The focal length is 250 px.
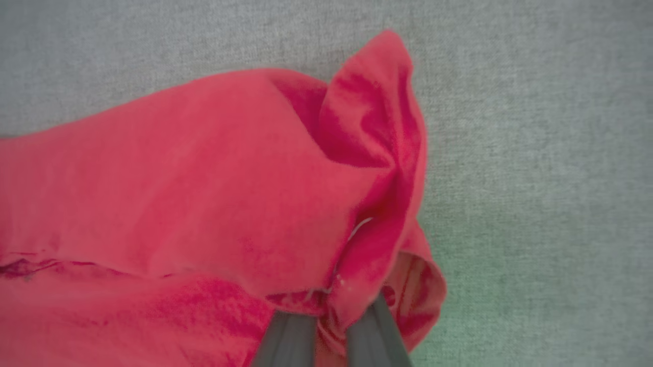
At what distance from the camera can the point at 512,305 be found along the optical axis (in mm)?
112

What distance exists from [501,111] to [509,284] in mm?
80

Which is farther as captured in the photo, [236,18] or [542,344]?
[236,18]

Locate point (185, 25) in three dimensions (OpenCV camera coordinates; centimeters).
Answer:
(-8.0, -9.1, 14.0)

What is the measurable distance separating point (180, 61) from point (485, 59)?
16.0 centimetres

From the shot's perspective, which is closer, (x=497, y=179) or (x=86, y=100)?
(x=497, y=179)

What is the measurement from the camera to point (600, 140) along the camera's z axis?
11.0 centimetres

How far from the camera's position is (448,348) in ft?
0.378

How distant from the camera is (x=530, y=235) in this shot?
4.38 inches

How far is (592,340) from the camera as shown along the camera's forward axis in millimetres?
105

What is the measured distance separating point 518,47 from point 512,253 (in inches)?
3.82

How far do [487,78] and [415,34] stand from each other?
1.59 inches

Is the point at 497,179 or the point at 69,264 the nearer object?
the point at 497,179

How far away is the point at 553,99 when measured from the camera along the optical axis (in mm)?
113

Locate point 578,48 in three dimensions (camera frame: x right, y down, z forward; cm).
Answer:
(12.0, -6.4, 11.3)

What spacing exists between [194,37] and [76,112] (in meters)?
0.091

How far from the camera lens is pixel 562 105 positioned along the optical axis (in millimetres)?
112

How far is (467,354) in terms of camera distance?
0.374 feet

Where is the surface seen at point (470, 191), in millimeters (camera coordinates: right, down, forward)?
(67, 4, 115)

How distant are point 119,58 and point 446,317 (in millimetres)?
229

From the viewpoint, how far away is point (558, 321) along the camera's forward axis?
109mm
